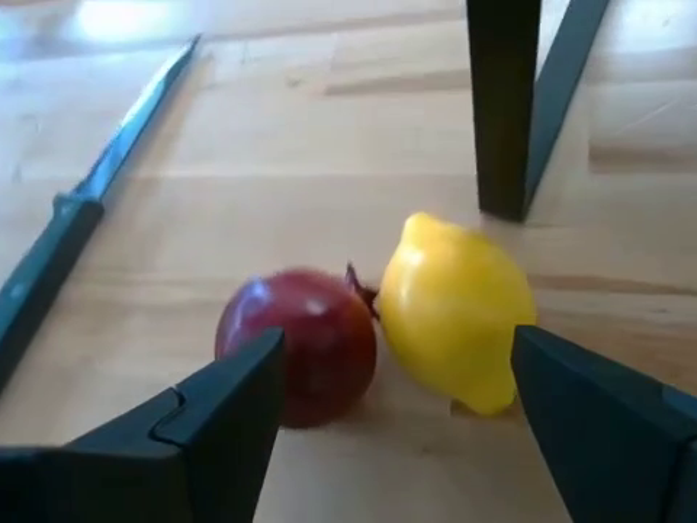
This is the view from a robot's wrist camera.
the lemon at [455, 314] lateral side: right
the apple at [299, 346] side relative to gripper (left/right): left
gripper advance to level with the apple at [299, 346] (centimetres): 1.3
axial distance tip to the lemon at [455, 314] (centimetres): 1.6
